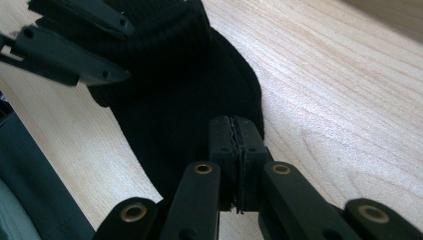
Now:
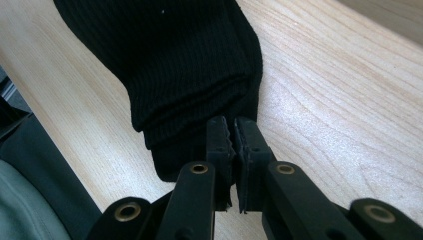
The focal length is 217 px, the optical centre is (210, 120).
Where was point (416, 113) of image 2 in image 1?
[354, 77]
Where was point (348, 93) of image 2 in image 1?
[292, 61]
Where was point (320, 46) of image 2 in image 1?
[267, 16]
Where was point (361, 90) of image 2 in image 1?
[304, 57]
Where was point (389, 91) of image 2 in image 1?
[330, 57]
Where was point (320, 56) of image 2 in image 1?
[267, 26]
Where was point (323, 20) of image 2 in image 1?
out of view
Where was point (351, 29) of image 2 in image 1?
out of view
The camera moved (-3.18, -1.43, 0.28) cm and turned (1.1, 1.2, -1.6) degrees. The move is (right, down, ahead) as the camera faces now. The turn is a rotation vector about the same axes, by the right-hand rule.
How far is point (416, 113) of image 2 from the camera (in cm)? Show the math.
Same point in image 1: (354, 77)
Lens distortion: small
With the camera's turn undone = (354, 77) rotated by (-1.1, -1.2, 1.6) degrees = (348, 86)
Shift in x = 348 − 416 = -68 px
Pixels from centre = 348 − 210 = 138 px
Depth = (focal length × move right − pixels from centre × move ahead) / shift = (217 × (-3.18) − 138 × 0.28) / (-68) = (-690.06 − 38.64) / (-68) = -728.7 / (-68) = 10.7 cm
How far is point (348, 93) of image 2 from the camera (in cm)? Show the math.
Same point in image 1: (292, 61)
Lens distortion: small
With the camera's turn undone = (292, 61) rotated by (-1.1, -1.2, 1.6) degrees = (288, 68)
Shift in x = 288 − 348 = -60 px
Pixels from centre = 288 − 210 = 78 px
Depth = (focal length × move right − pixels from centre × move ahead) / shift = (217 × (-3.18) − 78 × 0.28) / (-60) = (-690.06 − 21.84) / (-60) = -711.9 / (-60) = 11.9 cm
